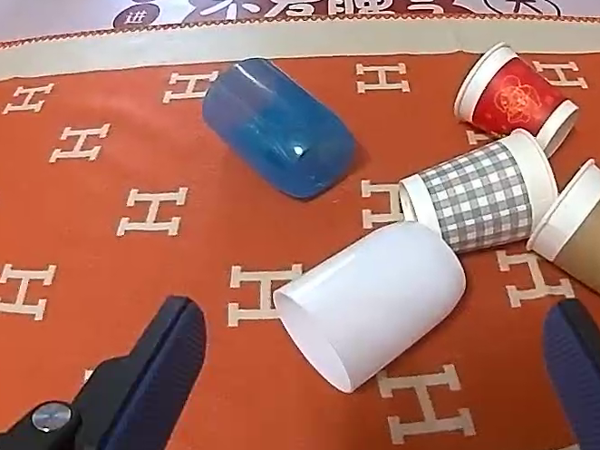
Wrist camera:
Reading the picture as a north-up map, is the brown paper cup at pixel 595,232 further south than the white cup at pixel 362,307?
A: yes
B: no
B
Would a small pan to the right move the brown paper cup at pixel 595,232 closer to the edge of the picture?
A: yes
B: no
B
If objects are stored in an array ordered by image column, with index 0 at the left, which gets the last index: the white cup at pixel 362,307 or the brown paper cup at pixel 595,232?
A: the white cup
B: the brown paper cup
B
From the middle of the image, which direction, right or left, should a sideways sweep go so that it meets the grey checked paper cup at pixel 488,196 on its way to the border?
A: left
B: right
B
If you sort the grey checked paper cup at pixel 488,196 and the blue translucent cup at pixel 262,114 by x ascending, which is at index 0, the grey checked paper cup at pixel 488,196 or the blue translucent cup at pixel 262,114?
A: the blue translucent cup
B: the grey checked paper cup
A
